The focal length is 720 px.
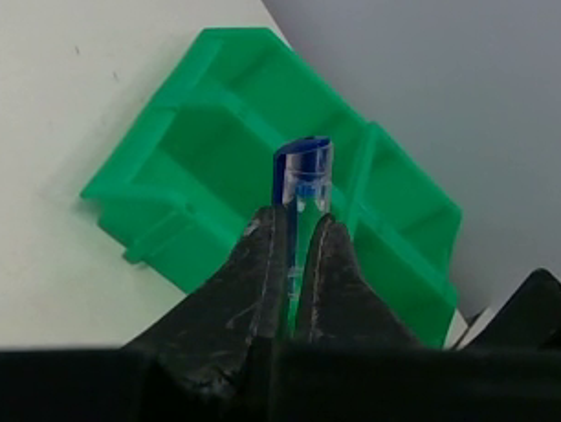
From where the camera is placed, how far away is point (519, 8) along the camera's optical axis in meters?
0.703

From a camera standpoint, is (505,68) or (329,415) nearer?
(329,415)

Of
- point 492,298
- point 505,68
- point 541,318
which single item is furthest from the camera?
point 492,298

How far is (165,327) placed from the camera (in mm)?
90

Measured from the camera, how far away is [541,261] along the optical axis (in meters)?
0.772

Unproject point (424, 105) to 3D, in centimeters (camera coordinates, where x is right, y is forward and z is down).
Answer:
(16.1, 79.0, -11.8)

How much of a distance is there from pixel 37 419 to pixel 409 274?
0.601 metres

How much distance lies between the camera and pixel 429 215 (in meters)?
0.727

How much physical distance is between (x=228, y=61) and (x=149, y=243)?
0.228m

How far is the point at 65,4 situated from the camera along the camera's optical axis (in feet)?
1.957

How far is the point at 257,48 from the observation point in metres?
0.647

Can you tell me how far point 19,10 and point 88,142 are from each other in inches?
4.75

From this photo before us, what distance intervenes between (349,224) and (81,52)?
25.6cm

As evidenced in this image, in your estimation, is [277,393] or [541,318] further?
[541,318]

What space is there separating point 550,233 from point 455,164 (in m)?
0.127

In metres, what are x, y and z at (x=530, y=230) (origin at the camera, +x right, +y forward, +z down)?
(0.272, 0.769, 0.021)

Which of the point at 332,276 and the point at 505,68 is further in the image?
the point at 505,68

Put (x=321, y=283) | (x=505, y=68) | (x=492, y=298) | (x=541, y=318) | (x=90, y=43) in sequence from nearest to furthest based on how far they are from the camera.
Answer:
(x=321, y=283)
(x=541, y=318)
(x=90, y=43)
(x=505, y=68)
(x=492, y=298)

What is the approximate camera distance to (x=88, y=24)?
1.979 ft

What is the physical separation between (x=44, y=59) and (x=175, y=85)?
10.0 centimetres

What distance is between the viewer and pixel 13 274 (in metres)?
0.459

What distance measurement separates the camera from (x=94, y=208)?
1.716 feet

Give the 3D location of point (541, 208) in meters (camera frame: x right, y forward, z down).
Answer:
(0.280, 0.754, -0.003)
